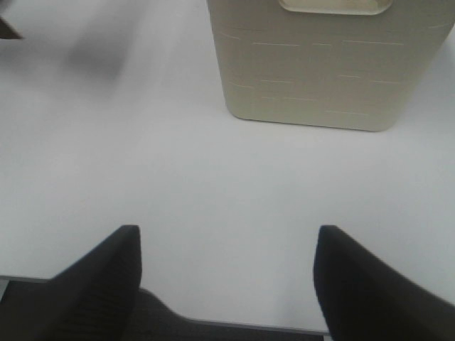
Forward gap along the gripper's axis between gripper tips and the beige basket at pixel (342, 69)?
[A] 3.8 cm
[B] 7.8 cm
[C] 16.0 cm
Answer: C
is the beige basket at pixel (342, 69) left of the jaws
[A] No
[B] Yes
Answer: A
